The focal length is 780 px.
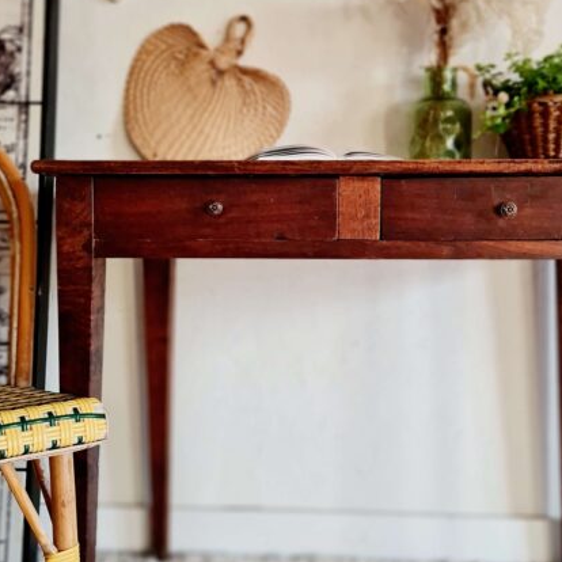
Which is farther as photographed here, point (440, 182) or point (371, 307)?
point (371, 307)

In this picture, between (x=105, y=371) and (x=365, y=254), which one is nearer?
(x=365, y=254)

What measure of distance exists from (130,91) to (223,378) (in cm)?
66

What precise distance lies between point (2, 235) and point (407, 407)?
949 mm

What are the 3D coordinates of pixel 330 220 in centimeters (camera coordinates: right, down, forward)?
(8, -9, 119)

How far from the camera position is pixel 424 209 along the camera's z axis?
3.84 feet

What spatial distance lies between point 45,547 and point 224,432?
0.73 meters

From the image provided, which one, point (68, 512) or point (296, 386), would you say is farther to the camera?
point (296, 386)

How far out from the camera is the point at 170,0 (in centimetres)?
171

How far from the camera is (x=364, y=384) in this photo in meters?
1.73

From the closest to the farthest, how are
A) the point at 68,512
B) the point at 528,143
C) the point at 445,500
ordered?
the point at 68,512, the point at 528,143, the point at 445,500

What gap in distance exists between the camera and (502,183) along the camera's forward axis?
1155 millimetres

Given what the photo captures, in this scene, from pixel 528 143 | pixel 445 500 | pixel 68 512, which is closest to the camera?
pixel 68 512

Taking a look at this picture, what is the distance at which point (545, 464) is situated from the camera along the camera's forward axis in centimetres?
168

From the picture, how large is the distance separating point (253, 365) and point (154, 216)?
619 millimetres

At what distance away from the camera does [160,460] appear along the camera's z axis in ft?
5.63

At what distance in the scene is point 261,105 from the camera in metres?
1.67

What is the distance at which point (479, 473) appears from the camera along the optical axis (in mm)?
1705

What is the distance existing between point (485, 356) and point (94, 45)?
1098 millimetres

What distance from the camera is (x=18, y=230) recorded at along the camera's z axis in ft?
4.59

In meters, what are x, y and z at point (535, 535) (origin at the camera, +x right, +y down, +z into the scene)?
(0.55, 0.55, 1.68)

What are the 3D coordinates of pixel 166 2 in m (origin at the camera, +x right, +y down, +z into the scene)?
(-0.25, -0.61, 1.71)

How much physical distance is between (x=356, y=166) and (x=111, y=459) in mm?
978
